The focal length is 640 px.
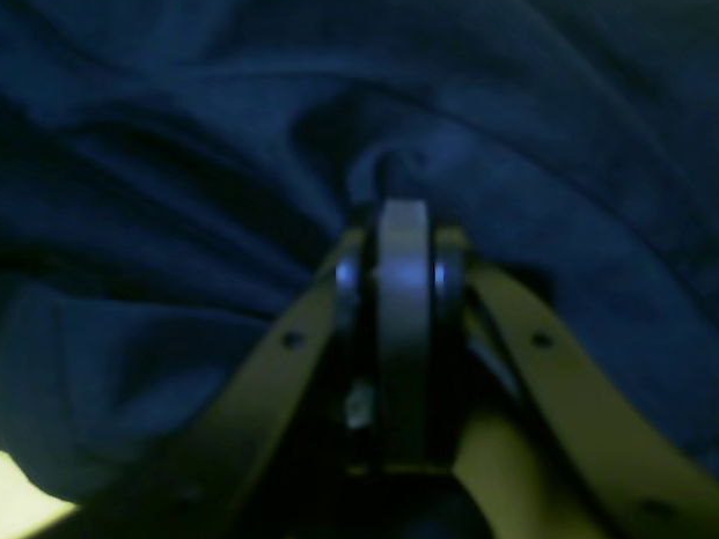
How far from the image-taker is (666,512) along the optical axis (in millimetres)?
54

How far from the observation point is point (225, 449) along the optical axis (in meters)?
0.065

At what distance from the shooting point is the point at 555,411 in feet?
0.223

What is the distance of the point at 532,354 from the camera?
0.078m

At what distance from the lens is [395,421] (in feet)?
0.322

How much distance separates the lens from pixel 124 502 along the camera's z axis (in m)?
0.058

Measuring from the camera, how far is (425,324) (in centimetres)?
9.3
